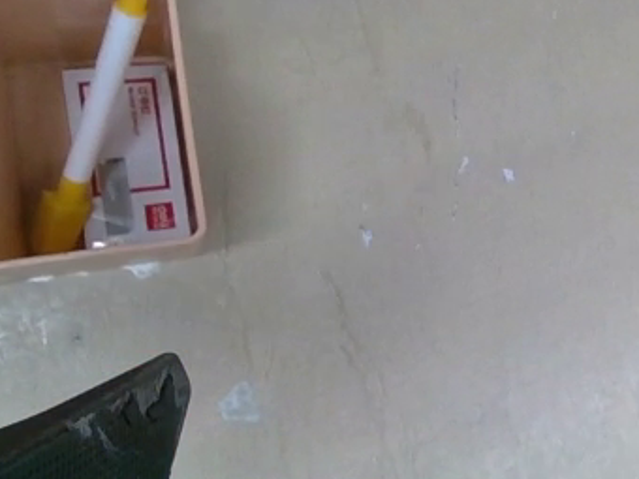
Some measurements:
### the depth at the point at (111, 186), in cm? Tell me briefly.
The camera sees the point at (111, 186) at a depth of 32.0 centimeters.

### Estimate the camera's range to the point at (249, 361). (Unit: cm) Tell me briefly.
In this image, the depth of the point at (249, 361) is roughly 34.0 centimeters.

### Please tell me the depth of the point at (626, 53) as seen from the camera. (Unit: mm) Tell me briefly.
The estimated depth of the point at (626, 53) from the camera is 373 millimeters.

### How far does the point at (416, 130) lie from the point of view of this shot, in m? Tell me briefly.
The distance between the lens and the point at (416, 130) is 0.356 meters.

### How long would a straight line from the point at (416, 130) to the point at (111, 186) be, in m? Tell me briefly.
The point at (416, 130) and the point at (111, 186) sit about 0.126 meters from each other.

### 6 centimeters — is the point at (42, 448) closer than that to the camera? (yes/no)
No

